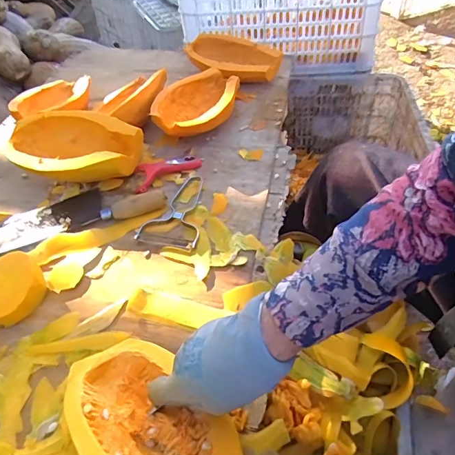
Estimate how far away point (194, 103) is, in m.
0.76
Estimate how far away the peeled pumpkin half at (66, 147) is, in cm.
70.1
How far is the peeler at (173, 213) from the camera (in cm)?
64.7
